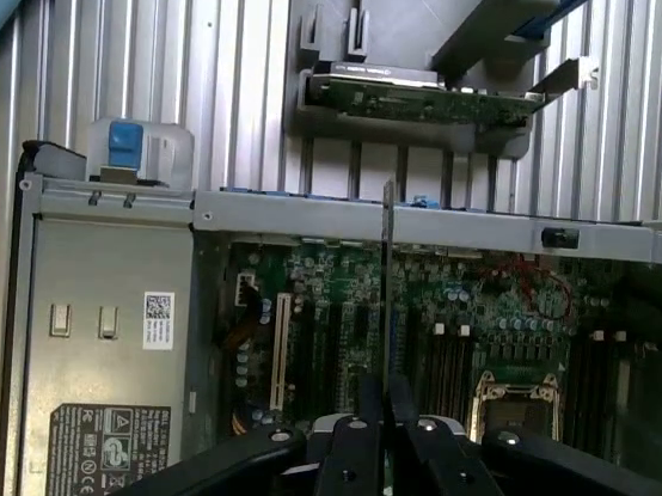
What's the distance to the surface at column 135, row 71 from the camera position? It's roughly 365 mm from the lens.
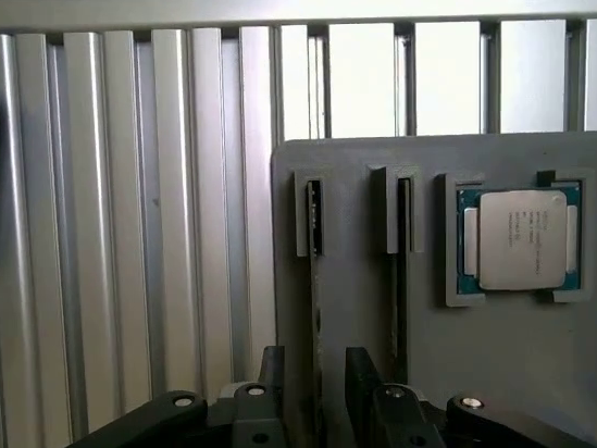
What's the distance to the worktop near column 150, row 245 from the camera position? It's roughly 202 mm from the lens.
